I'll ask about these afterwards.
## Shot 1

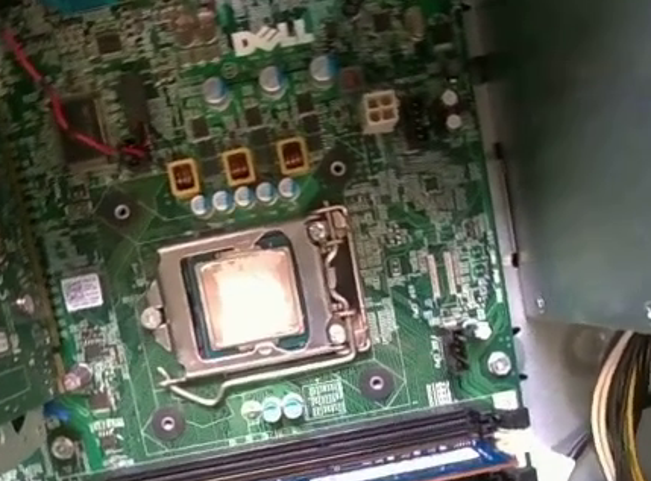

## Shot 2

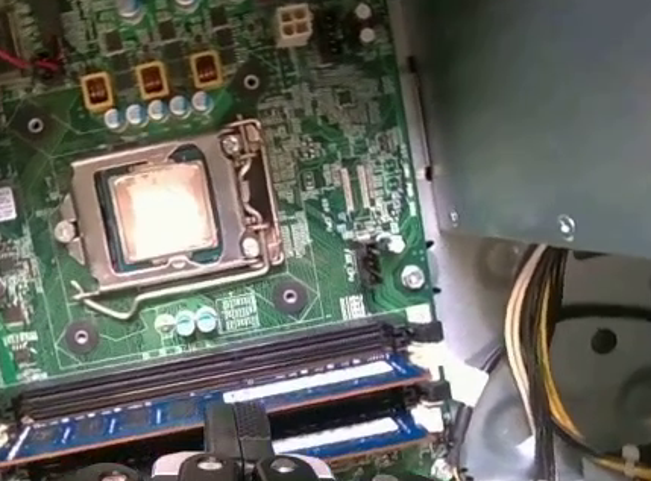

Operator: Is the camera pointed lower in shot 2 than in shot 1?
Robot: yes
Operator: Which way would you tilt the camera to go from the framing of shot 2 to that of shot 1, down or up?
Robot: up
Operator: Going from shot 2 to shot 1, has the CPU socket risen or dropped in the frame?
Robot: dropped
